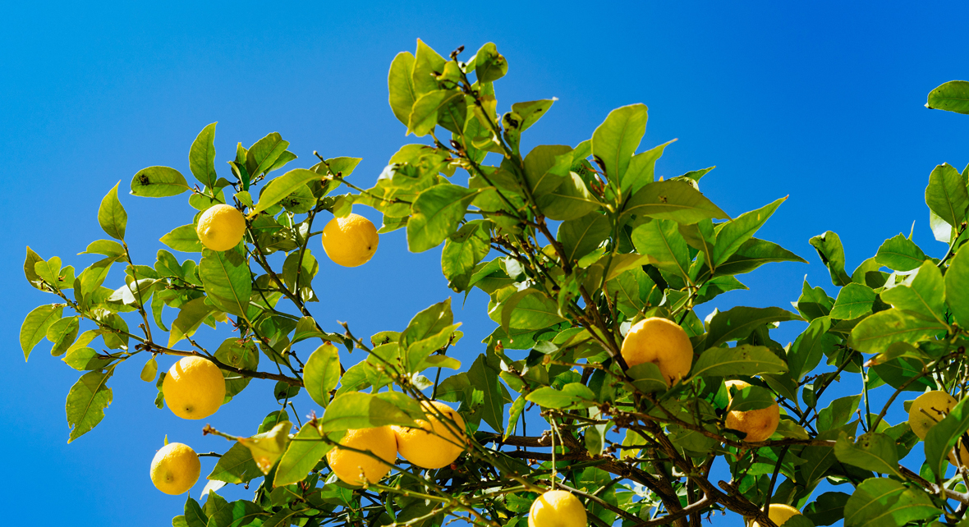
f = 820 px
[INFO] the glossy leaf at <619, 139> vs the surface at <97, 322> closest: The glossy leaf at <619, 139>
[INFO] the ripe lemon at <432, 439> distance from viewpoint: 0.772 meters
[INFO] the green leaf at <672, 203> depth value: 0.721 meters
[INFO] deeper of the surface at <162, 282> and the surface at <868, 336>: The surface at <162, 282>
